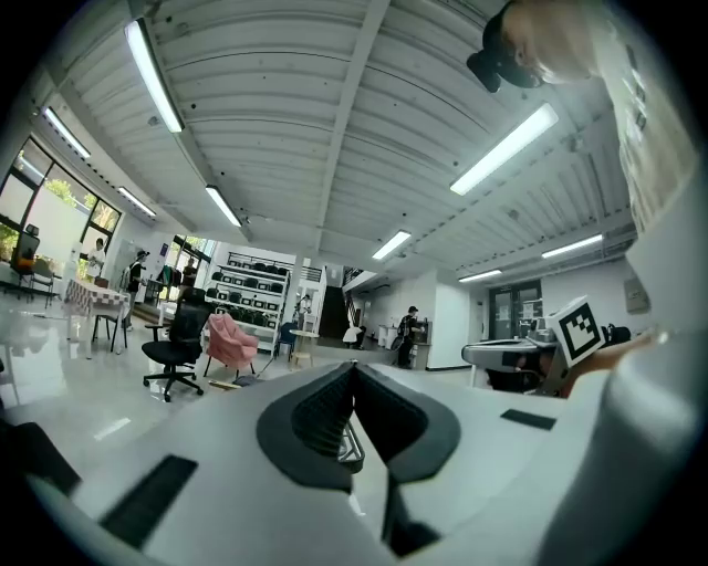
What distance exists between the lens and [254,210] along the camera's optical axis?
291.6 cm

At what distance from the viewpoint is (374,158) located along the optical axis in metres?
1.664

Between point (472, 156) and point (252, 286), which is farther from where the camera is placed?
point (252, 286)

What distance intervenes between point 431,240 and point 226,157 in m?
3.644

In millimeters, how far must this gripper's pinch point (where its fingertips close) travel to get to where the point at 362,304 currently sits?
6988

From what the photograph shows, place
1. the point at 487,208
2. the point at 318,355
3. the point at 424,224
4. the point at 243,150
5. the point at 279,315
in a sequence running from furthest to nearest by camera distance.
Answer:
the point at 318,355 → the point at 279,315 → the point at 424,224 → the point at 487,208 → the point at 243,150

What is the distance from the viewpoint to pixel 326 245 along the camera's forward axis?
422.8 centimetres

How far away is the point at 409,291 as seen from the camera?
5.297 meters

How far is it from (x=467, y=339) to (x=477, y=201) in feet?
13.492

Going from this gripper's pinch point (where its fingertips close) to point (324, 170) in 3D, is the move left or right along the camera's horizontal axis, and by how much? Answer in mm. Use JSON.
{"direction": "left", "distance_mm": 384}

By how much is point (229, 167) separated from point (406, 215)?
285.6cm

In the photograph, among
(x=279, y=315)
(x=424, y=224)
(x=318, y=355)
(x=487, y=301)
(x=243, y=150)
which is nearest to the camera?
(x=243, y=150)

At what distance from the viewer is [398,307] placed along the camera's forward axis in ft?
18.273

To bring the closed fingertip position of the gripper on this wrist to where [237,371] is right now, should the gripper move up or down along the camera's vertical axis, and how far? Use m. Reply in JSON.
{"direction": "down", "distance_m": 1.110}

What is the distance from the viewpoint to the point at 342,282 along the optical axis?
6.393m

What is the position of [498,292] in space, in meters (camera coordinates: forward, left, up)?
(4.600, -4.878, -0.323)

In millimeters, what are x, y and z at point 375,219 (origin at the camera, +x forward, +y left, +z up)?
(2868, -395, 1137)

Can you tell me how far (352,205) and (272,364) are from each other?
3.284m

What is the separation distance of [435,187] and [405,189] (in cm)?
40.4

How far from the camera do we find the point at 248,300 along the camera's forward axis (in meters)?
3.541

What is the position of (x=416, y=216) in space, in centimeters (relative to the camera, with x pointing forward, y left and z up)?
(259.2, -105.3, 111.9)

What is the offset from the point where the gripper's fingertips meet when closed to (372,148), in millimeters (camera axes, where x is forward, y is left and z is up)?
(1428, -198, 1527)

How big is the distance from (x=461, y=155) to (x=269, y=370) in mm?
4109

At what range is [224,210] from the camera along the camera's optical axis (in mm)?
2265

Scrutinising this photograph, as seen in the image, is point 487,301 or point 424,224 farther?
point 487,301

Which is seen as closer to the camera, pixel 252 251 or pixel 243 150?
pixel 243 150

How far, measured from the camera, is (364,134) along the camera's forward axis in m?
1.375
